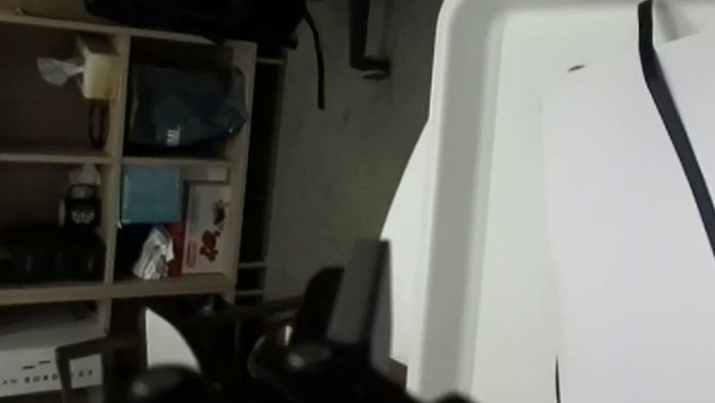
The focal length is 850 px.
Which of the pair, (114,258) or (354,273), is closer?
(354,273)

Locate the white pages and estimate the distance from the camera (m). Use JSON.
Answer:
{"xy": [641, 307], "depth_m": 0.337}

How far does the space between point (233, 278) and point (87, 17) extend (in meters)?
0.852

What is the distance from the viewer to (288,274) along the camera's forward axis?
249.9 cm

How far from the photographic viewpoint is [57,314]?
2.402m

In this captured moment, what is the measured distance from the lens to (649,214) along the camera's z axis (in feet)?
1.091

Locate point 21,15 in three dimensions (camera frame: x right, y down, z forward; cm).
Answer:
(-90.7, -50.9, 241.6)

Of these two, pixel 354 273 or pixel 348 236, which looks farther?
pixel 348 236

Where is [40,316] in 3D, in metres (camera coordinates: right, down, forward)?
(-0.830, 0.304, 2.376)

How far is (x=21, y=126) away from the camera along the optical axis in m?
2.477

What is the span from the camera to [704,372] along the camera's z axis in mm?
311

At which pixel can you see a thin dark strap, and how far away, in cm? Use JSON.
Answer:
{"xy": [707, 204], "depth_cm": 30.6}

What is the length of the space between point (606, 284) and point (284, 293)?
2.190 meters

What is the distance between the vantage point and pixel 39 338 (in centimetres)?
228.6

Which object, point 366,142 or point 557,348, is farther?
point 366,142

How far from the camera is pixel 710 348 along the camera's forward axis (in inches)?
12.12

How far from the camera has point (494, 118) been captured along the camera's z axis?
0.453 m

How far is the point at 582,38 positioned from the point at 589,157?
0.066 meters

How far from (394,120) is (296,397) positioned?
1.898 metres
